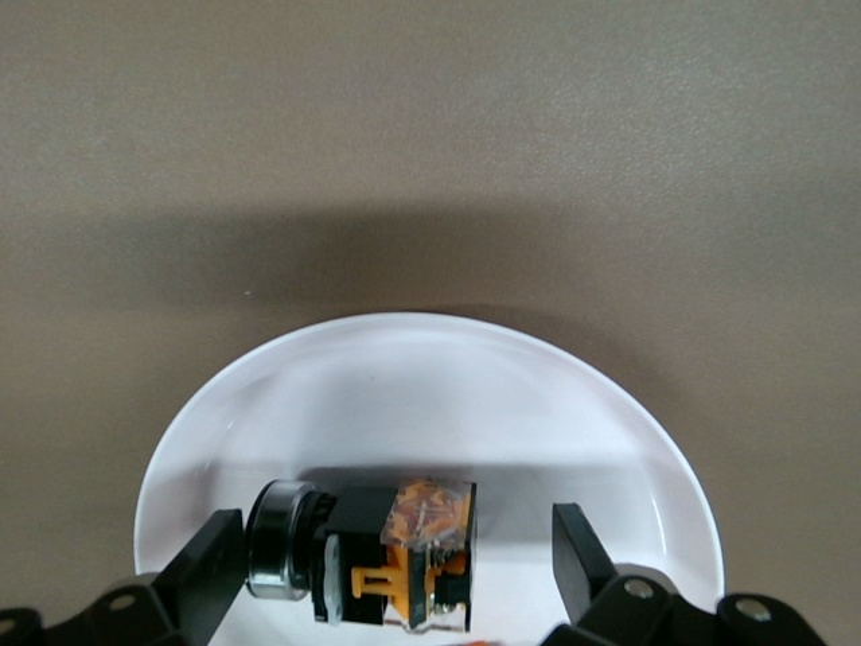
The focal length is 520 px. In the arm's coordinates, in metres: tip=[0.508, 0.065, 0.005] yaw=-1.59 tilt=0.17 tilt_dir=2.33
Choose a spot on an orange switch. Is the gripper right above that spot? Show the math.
Orange switch: pixel (390, 552)
Spot straight below the gripper: (399, 514)
Error right in the picture ≈ 0.002 m
Error up in the picture ≈ 0.002 m
Picture right, in the arm's axes = (cos(yaw), sin(yaw)) = (cos(-1.59), sin(-1.59)) = (-0.019, -1.000)
Picture up, in the arm's axes = (-sin(yaw), cos(yaw)) = (1.000, -0.019)
Move = error right * picture right + error up * picture up = 0.002 * (-0.019, -1.000) + 0.002 * (1.000, -0.019) = (0.002, -0.002) m
Goal = tip + move = (0.508, 0.065) + (0.002, -0.002) = (0.510, 0.063) m
Length of the move = sqrt(0.002^2 + (-0.002)^2) = 0.003 m
Lined up (within 0.02 m)? 0.003 < 0.02, so yes
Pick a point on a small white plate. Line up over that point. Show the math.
Small white plate: pixel (404, 392)
Spot straight below the gripper: (399, 514)
Error right in the picture ≈ 0.001 m
Error up in the picture ≈ 0.038 m
Picture right, in the arm's axes = (cos(yaw), sin(yaw)) = (cos(-1.59), sin(-1.59)) = (-0.019, -1.000)
Picture up, in the arm's axes = (-sin(yaw), cos(yaw)) = (1.000, -0.019)
Move = error right * picture right + error up * picture up = 0.001 * (-0.019, -1.000) + 0.038 * (1.000, -0.019) = (0.038, -0.002) m
Goal = tip + move = (0.508, 0.065) + (0.038, -0.002) = (0.546, 0.063) m
Length of the move = sqrt(0.038^2 + (-0.002)^2) = 0.038 m
Lined up already (within 0.02 m)? 0.038 >= 0.02, so no
